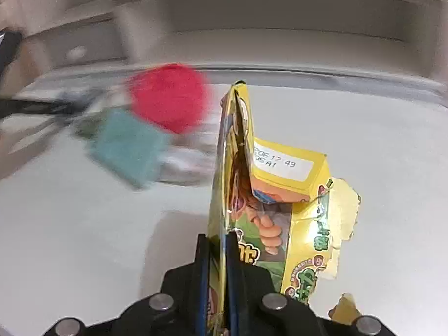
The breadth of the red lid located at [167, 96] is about 8.3 cm.
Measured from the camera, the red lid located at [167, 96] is 28.9 cm away.
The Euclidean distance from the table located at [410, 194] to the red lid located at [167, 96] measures 24.6 cm.
